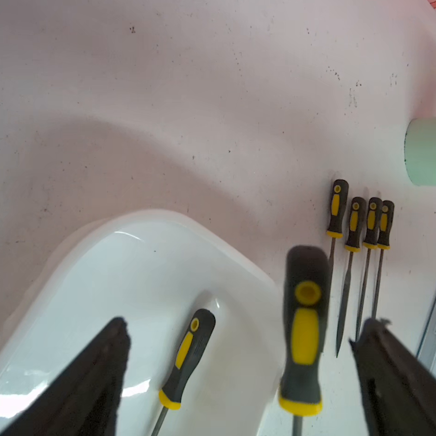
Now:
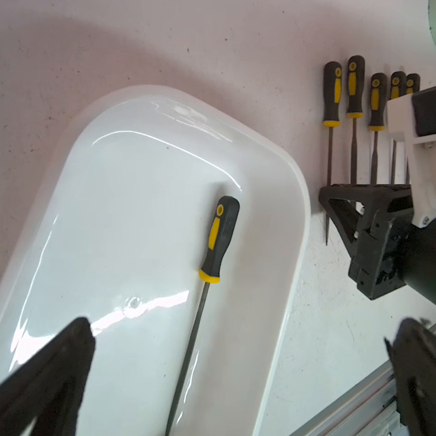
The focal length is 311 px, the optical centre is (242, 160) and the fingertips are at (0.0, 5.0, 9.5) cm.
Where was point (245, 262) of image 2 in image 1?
[211, 385]
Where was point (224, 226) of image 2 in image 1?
[196, 343]
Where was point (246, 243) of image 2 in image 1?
[215, 364]
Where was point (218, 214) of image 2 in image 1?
[191, 329]
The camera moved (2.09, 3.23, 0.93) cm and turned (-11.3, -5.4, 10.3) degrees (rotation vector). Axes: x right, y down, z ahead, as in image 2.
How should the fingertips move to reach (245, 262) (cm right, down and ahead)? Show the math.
Match in image 1: (211, 385)
Lens distortion: small, but non-square pixels can throw off triangulation
Depth by eye ≈ 25.6 cm
Right of the camera ≈ 0.3 cm
Down from the camera ≈ 7.8 cm
From the fingertips = (right, down, depth) - fingertips = (0.3, 7.8, 25.6) - (0.0, 5.0, 9.5) = (0.3, 2.8, 16.1) cm
Is that point where the fingertips would close? no
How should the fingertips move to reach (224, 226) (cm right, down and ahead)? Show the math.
Match in image 1: (196, 343)
Lens distortion: small, but non-square pixels can throw off triangulation
Depth by eye ≈ 23.3 cm
Right of the camera ≈ -1.3 cm
Down from the camera ≈ 4.6 cm
From the fingertips = (right, down, depth) - fingertips = (-1.3, 4.6, 23.3) - (0.0, 5.0, 9.5) = (-1.3, -0.4, 13.8) cm
Is that point where the fingertips would close? no
